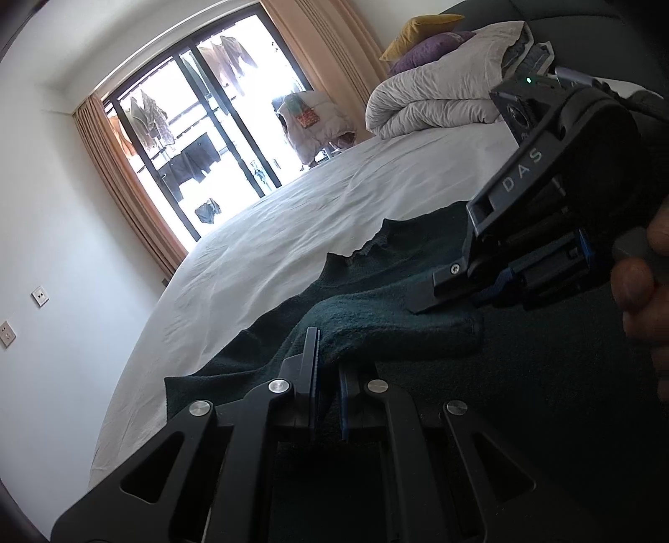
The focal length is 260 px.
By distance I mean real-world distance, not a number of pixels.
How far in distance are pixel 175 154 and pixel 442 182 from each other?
2661mm

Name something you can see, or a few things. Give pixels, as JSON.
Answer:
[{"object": "sweater sleeve", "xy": [397, 321]}]

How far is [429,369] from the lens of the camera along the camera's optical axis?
158mm

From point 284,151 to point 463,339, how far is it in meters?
2.494

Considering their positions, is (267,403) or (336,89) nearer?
(267,403)

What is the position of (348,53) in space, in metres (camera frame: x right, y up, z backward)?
(0.173, 1.900, -1.703)

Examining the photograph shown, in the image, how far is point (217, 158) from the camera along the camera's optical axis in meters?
2.221

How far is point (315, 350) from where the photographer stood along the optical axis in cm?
10.2

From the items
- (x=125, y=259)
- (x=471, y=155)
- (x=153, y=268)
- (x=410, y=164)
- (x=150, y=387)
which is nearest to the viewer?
(x=150, y=387)

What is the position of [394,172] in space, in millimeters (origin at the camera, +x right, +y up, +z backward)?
(172, 246, -626)

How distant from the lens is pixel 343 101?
1929 mm

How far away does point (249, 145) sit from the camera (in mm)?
2155

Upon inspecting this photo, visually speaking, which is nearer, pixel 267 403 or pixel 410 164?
pixel 267 403

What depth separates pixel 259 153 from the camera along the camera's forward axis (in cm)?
220.8

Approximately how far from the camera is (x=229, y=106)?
1.955 m

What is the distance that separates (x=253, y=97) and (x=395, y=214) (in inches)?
95.19

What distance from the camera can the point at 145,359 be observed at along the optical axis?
403 millimetres

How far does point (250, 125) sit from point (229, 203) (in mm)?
834
